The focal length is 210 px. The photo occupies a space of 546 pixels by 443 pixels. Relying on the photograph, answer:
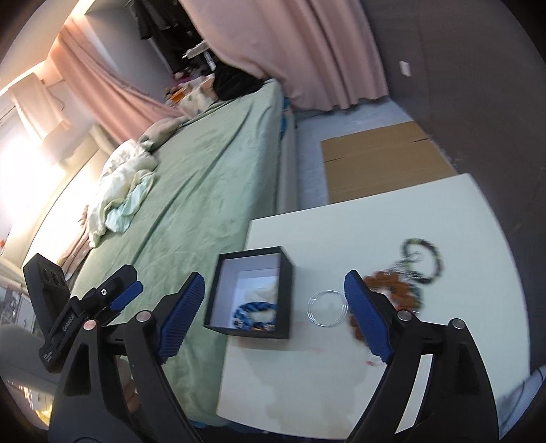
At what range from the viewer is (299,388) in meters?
0.197

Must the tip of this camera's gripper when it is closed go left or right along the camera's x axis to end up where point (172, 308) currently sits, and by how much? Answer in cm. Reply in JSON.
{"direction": "left", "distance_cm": 4.5}

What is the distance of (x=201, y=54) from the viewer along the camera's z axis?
129.7 cm

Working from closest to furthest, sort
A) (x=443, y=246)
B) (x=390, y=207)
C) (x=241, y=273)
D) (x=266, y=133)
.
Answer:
(x=443, y=246)
(x=390, y=207)
(x=241, y=273)
(x=266, y=133)

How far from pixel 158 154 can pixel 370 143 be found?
1.449 m

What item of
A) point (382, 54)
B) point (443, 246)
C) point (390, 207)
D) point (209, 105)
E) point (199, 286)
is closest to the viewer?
point (199, 286)

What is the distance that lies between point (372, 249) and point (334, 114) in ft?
5.092

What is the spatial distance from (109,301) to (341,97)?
5.507ft

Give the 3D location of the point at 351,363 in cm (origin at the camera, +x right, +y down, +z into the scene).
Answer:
(9.3, 17.5, 19.6)

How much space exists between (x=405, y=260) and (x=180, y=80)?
2.785m

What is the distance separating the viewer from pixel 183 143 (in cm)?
113.9

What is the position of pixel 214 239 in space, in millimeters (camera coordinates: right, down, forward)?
(-129, 44, 443)

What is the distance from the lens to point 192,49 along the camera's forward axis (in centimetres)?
122.2

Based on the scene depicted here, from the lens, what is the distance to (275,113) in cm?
92.5

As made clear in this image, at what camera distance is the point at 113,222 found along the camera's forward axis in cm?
75.2

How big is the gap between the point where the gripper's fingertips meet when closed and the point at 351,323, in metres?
0.170

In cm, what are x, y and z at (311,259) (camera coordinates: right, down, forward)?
(5.8, 6.3, 31.7)

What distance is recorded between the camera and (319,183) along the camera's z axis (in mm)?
1086

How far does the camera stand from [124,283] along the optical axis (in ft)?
0.485

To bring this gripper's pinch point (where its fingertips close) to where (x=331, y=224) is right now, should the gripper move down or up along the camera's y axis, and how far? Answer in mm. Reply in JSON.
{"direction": "up", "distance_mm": 27}

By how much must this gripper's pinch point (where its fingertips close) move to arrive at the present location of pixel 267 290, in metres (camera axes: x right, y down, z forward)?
(-0.012, 0.073, 0.177)

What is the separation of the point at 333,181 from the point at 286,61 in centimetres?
100.8

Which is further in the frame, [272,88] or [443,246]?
[272,88]

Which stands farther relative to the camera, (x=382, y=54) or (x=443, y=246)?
(x=382, y=54)

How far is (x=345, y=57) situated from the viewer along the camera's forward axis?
3.558 ft

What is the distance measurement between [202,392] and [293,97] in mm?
1751

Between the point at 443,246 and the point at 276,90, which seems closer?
the point at 443,246
